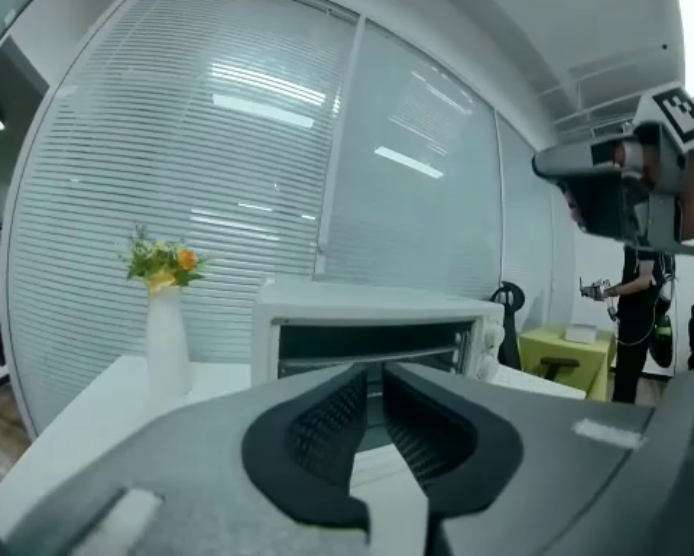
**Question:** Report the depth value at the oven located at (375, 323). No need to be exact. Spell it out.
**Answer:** twenty-seven centimetres

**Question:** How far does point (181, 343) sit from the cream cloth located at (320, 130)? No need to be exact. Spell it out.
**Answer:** not found

